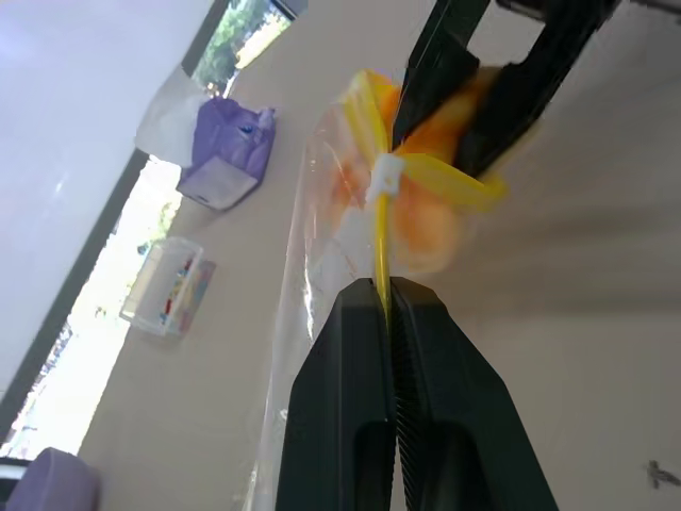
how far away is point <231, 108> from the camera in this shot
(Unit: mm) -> about 429 mm
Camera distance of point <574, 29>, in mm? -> about 124 mm
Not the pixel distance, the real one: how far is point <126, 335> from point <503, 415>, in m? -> about 0.573 m
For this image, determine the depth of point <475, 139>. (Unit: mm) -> about 139 mm
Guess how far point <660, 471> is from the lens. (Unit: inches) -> about 4.9 in
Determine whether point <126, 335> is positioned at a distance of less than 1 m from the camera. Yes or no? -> yes
